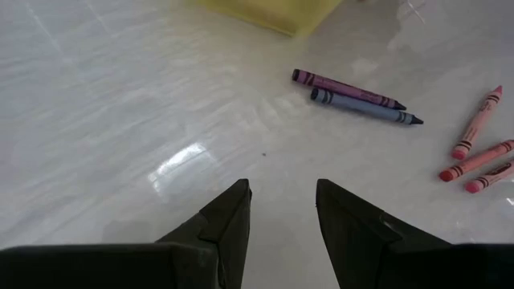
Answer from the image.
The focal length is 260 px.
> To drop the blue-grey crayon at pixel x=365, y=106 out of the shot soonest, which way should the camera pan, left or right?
left
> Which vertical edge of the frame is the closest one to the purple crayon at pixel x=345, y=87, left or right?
right
